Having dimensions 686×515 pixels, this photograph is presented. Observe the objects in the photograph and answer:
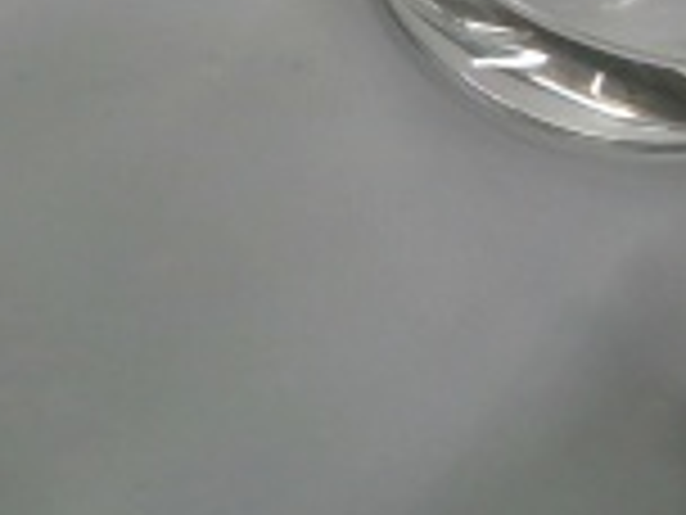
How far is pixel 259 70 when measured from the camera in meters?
0.120

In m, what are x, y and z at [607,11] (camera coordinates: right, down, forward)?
(0.032, -0.030, 0.126)

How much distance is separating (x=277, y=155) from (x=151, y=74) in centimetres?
1.9

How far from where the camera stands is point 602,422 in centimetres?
10.8

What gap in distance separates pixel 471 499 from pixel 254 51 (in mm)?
58

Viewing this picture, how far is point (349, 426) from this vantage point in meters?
0.103

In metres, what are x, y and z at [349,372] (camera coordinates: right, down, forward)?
(0.000, 0.012, 0.106)

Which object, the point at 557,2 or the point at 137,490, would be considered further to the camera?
the point at 557,2

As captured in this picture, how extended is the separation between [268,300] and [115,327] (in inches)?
0.67

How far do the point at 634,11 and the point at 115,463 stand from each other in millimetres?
83

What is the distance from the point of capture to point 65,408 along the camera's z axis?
3.92 inches

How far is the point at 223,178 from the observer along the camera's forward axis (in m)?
0.113

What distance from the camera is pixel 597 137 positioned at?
0.401 ft

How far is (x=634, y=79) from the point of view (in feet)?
0.394

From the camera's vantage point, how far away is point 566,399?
0.355ft

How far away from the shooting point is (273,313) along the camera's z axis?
10.7cm

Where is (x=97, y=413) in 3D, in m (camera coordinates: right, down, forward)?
(-0.026, 0.016, 0.100)

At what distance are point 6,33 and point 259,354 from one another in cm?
5.2

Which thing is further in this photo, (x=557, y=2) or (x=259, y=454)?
(x=557, y=2)

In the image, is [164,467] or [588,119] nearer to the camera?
[164,467]

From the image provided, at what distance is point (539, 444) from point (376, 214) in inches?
1.19
